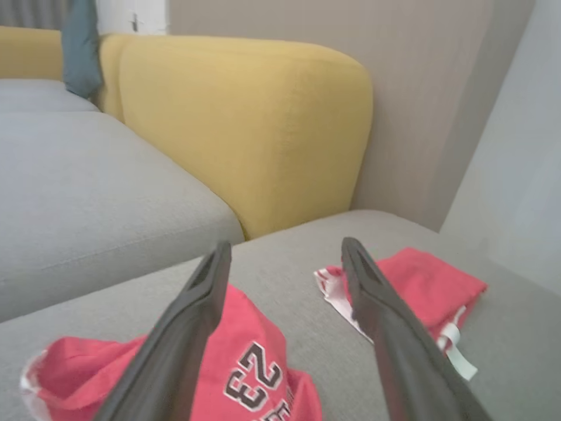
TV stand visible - no
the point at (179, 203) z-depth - 60 centimetres
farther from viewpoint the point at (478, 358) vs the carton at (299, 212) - no carton visible
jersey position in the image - (255, 363)
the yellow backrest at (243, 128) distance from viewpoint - 62 centimetres
